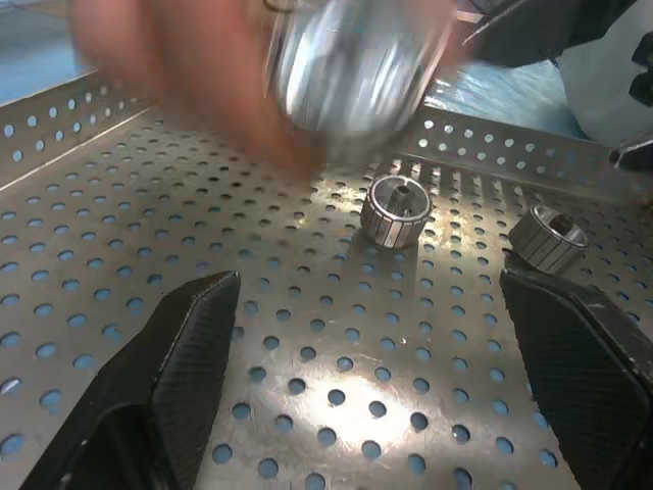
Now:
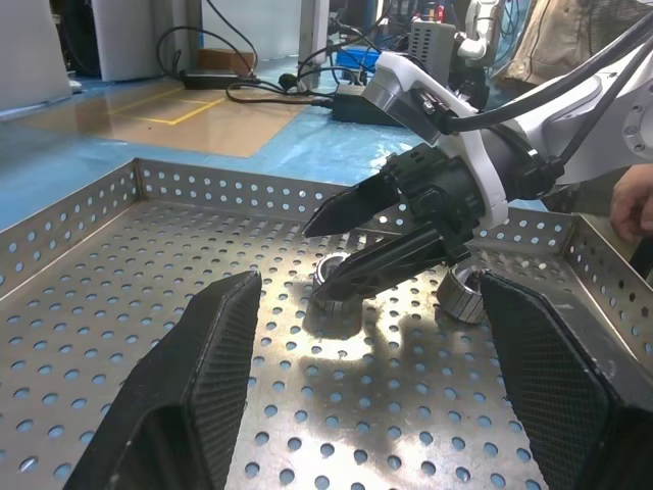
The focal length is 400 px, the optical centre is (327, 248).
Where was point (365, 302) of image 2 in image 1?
[421, 239]
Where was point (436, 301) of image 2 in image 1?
[506, 245]
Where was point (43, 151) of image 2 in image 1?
[57, 41]
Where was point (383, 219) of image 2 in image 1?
[442, 147]
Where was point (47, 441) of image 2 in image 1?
[37, 360]
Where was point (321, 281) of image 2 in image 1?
[375, 205]
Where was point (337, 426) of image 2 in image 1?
[389, 379]
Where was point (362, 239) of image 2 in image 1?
[417, 168]
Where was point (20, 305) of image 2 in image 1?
[18, 201]
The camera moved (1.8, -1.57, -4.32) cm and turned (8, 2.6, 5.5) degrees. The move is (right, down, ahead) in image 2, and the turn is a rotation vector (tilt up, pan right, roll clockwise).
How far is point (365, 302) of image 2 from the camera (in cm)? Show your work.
Match in image 1: (421, 239)
Lens distortion: small
Without the rotation = (421, 239) rotated by (-8, -2.6, -5.5) degrees = (404, 287)
Disparity in x = 404 − 365 = 39 px
Pixels from centre = 404 − 327 = 77 px
Depth = (focal length × move right − pixels from centre × move ahead) / disparity = (400 × 1.8 − 77 × (-4.32)) / 39 = (720 − (-332.64)) / 39 = 1052.64 / 39 = 27.0 cm
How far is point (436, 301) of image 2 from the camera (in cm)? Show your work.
Match in image 1: (506, 245)
Lens distortion: small
Without the rotation = (506, 245) rotated by (-8, -2.6, -5.5) degrees = (487, 284)
Disparity in x = 487 − 436 = 51 px
Pixels from centre = 487 − 327 = 160 px
Depth = (focal length × move right − pixels from centre × move ahead) / disparity = (400 × 1.8 − 160 × (-4.32)) / 51 = (720 − (-691.2)) / 51 = 1411.2 / 51 = 27.7 cm
